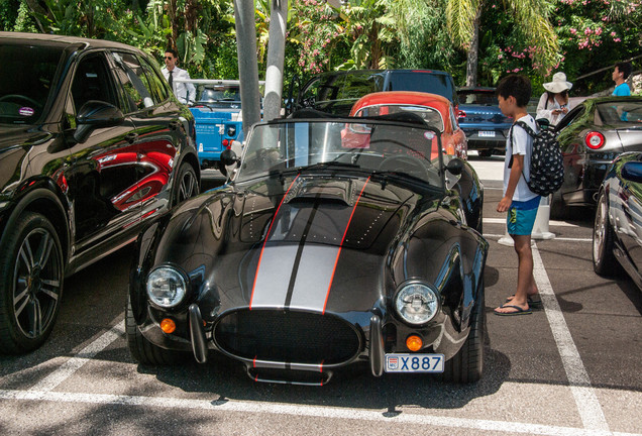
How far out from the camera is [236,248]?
384 cm

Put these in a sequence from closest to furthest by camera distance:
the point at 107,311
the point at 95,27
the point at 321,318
the point at 321,318 → the point at 107,311 → the point at 95,27

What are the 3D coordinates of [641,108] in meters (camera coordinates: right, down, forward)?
(3.84, -1.31, 8.35)

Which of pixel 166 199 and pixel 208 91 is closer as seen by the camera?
pixel 166 199

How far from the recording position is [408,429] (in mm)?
3396

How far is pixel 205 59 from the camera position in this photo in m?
23.4

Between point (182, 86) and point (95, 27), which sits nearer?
point (182, 86)

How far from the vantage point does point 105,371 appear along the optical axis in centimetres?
407

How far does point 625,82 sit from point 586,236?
371 cm

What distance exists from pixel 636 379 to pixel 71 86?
4.25 metres

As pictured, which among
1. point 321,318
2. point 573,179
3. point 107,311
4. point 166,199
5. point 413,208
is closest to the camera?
point 321,318

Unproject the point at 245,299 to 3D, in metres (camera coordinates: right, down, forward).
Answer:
(-0.37, 0.40, 3.47)

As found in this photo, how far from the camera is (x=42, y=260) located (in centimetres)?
436

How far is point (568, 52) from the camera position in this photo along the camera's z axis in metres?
22.9

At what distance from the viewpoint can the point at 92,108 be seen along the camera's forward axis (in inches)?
190

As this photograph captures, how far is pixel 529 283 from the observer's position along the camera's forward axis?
5199mm

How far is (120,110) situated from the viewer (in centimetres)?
548

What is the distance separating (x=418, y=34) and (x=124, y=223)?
16.7 m

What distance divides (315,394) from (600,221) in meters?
3.71

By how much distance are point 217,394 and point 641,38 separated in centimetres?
2294

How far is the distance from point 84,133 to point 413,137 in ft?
7.70

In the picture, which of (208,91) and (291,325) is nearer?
(291,325)

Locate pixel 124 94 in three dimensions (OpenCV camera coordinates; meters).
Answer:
(-1.67, -1.05, 5.91)
